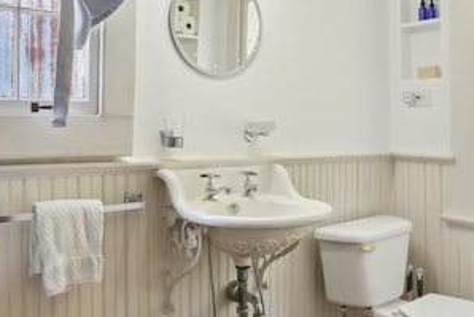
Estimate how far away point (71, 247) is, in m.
1.574
